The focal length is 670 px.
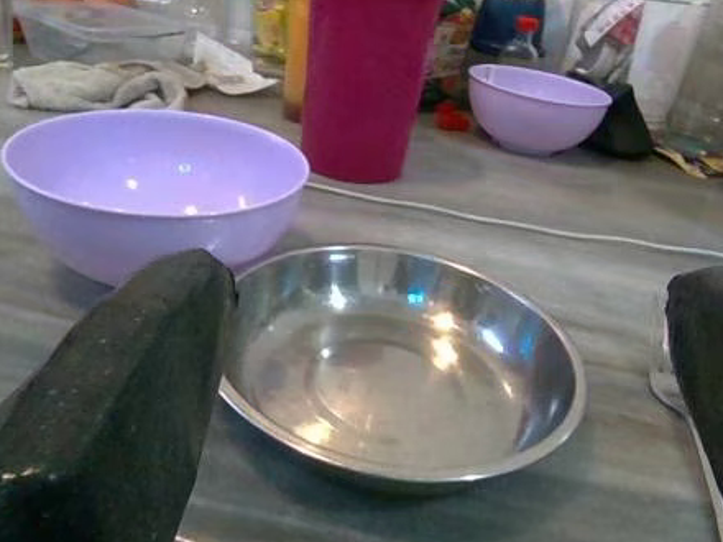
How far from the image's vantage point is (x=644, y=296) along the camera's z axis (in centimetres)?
40.4

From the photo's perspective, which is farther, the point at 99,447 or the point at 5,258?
the point at 5,258

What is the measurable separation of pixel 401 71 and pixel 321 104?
2.51 inches

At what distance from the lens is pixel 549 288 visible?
392 millimetres

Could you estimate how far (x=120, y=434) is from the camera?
6.4 centimetres

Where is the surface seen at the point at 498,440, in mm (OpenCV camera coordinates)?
(54, 67, 264)

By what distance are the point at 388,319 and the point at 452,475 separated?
0.118 metres

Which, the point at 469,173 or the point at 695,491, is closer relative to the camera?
the point at 695,491

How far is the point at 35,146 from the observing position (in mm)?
326

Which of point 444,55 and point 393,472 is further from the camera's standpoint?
point 444,55

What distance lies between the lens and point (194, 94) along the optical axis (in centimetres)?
63.8

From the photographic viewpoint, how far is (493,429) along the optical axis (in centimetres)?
27.0

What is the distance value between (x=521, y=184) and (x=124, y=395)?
20.46 inches

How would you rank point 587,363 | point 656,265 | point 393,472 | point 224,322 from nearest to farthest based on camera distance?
point 224,322
point 393,472
point 587,363
point 656,265

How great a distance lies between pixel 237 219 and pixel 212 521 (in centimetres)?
11.9

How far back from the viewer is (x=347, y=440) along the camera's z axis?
25.9cm

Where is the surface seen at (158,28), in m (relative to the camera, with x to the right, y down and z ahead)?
(-0.195, -0.235, 0.641)

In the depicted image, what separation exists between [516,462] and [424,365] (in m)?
0.088

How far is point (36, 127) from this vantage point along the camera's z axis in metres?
0.331

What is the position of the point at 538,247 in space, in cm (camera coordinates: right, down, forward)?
(11.9, -1.7, 44.6)

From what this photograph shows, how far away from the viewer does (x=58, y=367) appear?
66mm

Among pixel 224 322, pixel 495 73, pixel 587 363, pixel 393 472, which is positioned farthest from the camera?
pixel 495 73

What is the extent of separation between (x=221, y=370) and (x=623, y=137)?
2.110 ft
